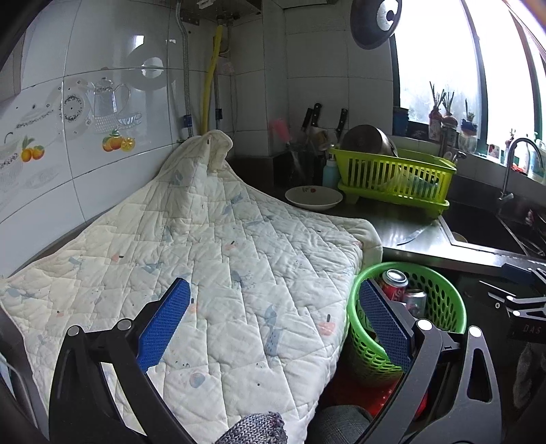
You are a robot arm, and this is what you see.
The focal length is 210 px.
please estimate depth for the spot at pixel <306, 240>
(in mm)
468
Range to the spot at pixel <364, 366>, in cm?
32.1
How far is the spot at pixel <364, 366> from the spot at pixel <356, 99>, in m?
0.939
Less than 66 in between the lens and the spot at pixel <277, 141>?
Yes
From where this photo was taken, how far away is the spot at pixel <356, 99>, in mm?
753
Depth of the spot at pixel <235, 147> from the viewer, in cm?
84.7
